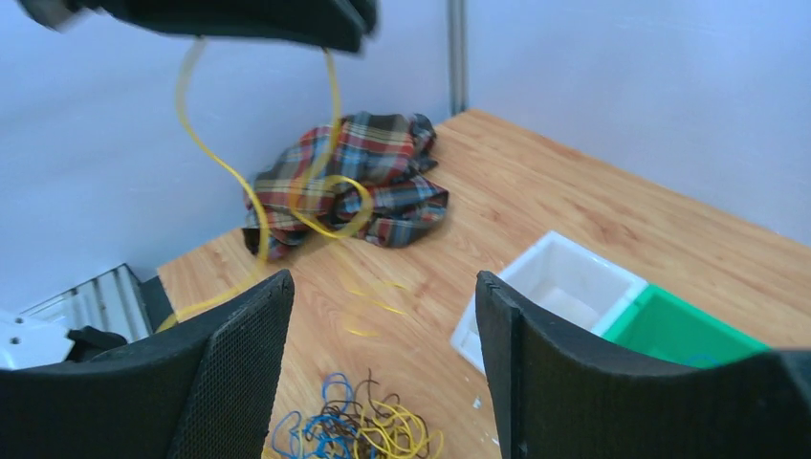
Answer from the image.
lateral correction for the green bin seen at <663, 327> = right
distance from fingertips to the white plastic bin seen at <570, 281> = 42.1 centimeters
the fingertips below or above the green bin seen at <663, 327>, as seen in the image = above
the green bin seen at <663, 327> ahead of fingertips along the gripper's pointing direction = 11.8 centimeters
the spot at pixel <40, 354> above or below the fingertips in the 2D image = below
